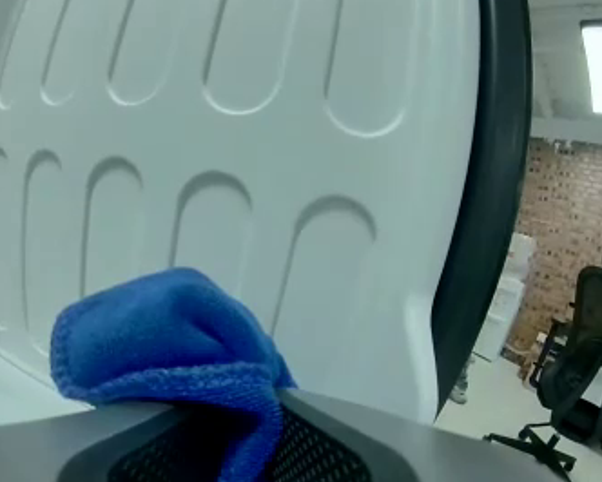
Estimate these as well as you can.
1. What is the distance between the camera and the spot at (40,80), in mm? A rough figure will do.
I'd say 117 mm.
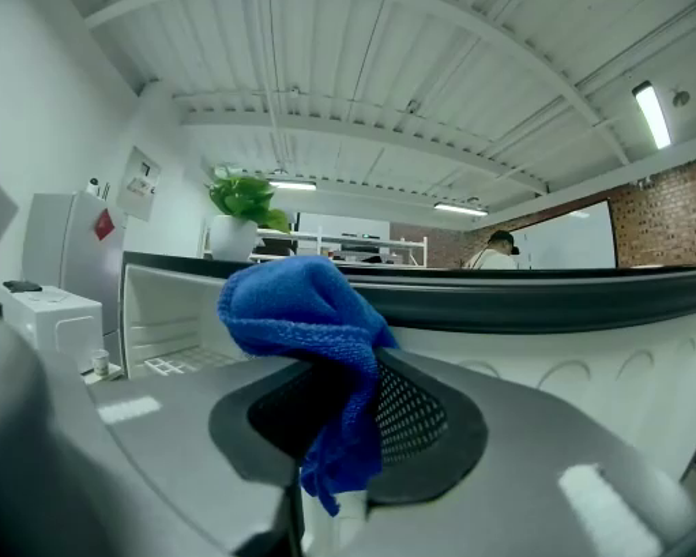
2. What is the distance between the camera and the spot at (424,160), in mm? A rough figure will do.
I'd say 2459 mm.
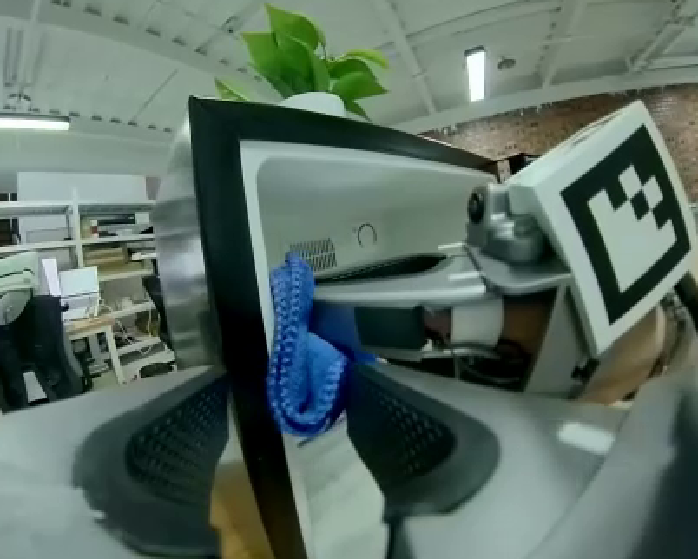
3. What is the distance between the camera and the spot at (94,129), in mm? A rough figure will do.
I'd say 1771 mm.
